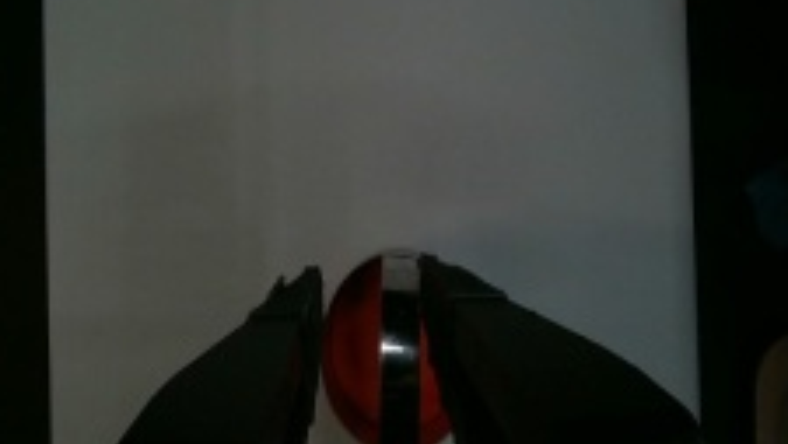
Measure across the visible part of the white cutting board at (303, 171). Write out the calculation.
Actual size: about 25.8 cm
Endpoints: (51, 176), (688, 165)
Size in pixels = sqrt((688 - 51)^2 + (176 - 165)^2) = 637 px
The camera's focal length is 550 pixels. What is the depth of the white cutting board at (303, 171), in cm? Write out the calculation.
Distance from the camera = focal length * actual size / size in pixels = 550 * 25.8 / 637 = 22.3 cm
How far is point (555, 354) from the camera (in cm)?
9.0
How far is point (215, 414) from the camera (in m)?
0.08
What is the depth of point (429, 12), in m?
0.22
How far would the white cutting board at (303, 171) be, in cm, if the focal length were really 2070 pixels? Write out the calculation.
Distance from the camera = focal length * actual size / size in pixels = 2070 * 25.8 / 637 = 83.8 cm
